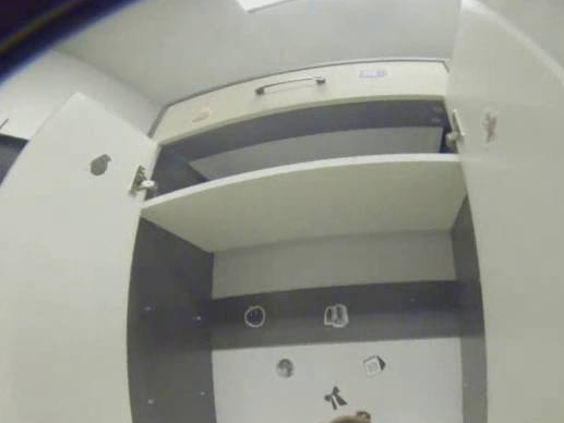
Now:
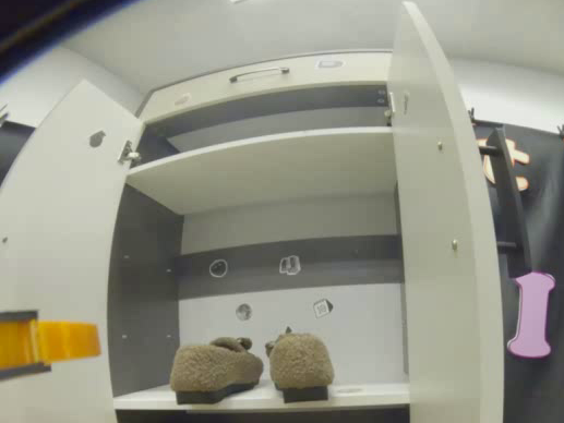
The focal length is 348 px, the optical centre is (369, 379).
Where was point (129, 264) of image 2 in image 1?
[150, 315]
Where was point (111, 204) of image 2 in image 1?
[125, 242]
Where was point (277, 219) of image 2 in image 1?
[320, 260]
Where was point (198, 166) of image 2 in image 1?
[228, 196]
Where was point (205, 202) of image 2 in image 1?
[237, 238]
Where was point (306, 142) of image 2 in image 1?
[355, 172]
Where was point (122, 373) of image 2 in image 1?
out of view
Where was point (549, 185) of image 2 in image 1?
out of view
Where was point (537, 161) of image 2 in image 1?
out of view
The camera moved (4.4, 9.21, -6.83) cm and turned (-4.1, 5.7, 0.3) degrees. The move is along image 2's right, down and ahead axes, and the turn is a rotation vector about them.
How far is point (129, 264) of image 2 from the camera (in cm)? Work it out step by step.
In image 1: (150, 315)
Lens distortion: too large to triangulate
Depth ≈ 49.2 cm
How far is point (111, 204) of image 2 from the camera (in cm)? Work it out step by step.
In image 1: (125, 242)
Lens distortion: too large to triangulate
Depth ≈ 39.3 cm
